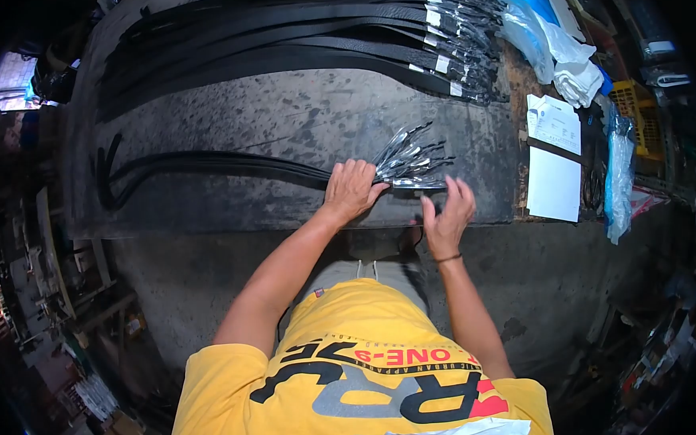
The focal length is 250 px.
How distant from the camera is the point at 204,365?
0.198 m

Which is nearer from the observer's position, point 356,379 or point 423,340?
point 356,379

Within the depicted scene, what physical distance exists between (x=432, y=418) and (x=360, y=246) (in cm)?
118.6

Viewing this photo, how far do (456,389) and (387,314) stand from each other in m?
0.153

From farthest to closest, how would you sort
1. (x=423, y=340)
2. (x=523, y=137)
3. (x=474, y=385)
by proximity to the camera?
1. (x=523, y=137)
2. (x=423, y=340)
3. (x=474, y=385)

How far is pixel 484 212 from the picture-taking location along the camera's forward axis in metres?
0.505

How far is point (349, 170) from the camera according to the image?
461 mm

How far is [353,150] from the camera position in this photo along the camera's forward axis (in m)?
0.512

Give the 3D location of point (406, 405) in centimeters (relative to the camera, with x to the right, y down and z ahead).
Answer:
(5.6, 17.3, 17.2)

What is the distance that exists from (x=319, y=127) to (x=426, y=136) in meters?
0.231

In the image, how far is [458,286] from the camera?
394 millimetres

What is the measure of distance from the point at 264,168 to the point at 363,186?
23.5cm

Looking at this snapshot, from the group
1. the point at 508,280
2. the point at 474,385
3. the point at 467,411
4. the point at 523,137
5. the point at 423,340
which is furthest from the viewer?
the point at 508,280

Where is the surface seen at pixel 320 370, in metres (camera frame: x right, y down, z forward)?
(-0.024, 0.142, 0.196)

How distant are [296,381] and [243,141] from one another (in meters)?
0.510

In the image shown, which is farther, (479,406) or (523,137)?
(523,137)

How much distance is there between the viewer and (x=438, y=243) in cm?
42.0

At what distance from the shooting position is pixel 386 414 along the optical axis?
154 millimetres

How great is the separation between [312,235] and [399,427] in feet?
1.054

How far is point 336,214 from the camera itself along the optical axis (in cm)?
44.9

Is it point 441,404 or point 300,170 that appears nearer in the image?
point 441,404

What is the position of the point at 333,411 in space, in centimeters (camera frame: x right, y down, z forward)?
(-1.0, 16.0, 15.4)

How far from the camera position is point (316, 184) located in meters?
0.530
